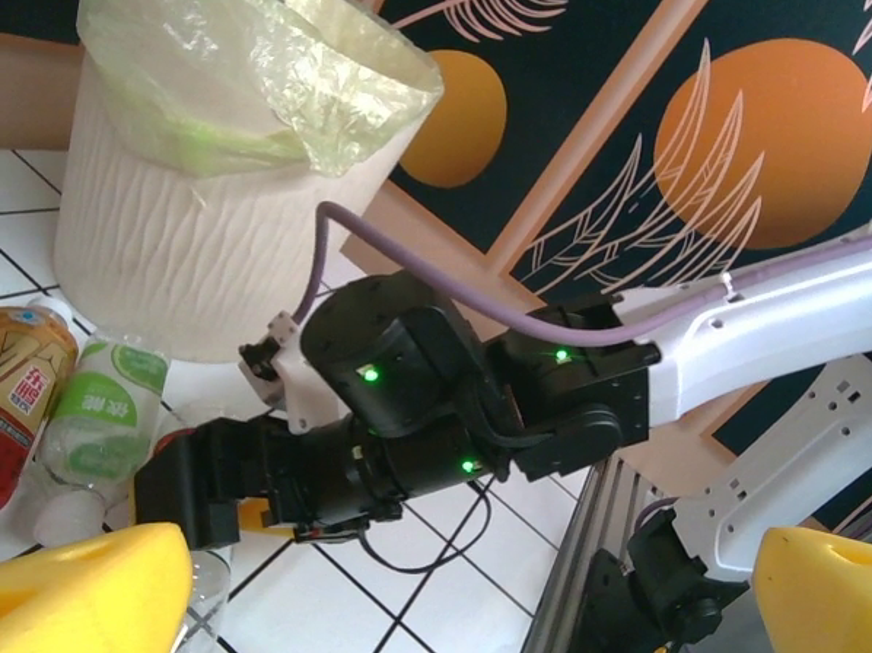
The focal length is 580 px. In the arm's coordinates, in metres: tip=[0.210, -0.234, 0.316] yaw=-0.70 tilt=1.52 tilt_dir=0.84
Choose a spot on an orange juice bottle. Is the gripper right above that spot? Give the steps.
Orange juice bottle: at (37, 341)
Spot straight below the gripper: below the image
Gap right in the image ≈ -0.181 m
Gap up in the image ≈ 0.250 m
Image right, in the arm's axes = (cos(yaw), sin(yaw)) = (cos(-0.70), sin(-0.70)) = (0.765, -0.644)
Image up, in the arm's axes = (-sin(yaw), cos(yaw)) = (0.644, 0.765)
Move = gap right · image right + gap up · image up = -0.181 · (0.765, -0.644) + 0.250 · (0.644, 0.765) = (0.023, 0.308) m
Target = tip + move = (0.210, -0.234) + (0.023, 0.308) = (0.233, 0.074) m
Length of the move = √(0.023² + 0.308²) = 0.309 m
Lined up (within 0.02 m)? 0.309 ≥ 0.02, so no
